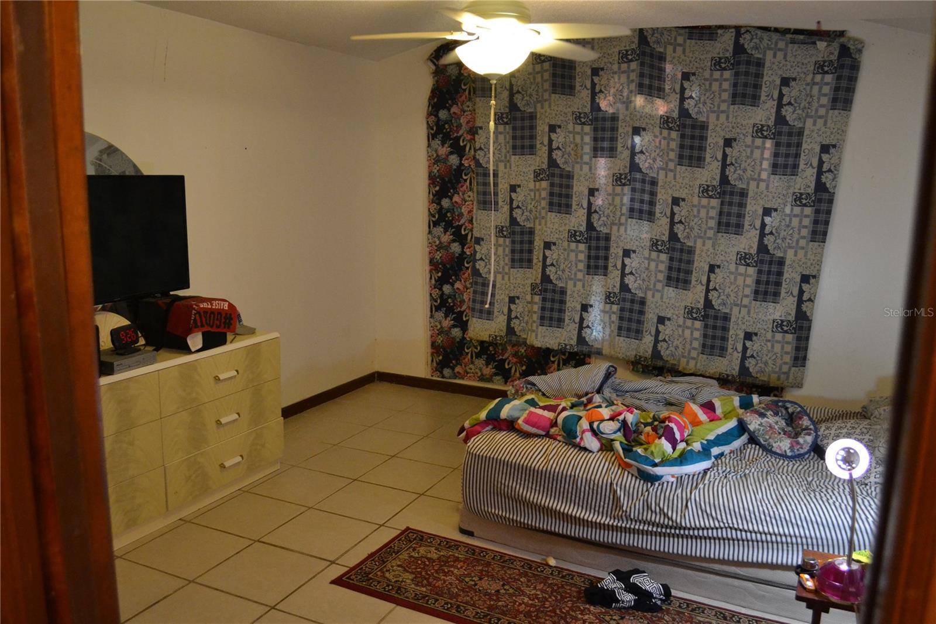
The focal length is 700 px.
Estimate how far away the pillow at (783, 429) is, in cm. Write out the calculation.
Edge pixels: (744, 427), (817, 427)
Real size ≈ 29.7 cm
Size in pixels = 817 - 744 = 73 px
Depth = focal length × real size / size in pixels = 700 × 29.7 / 73 = 284.8 cm
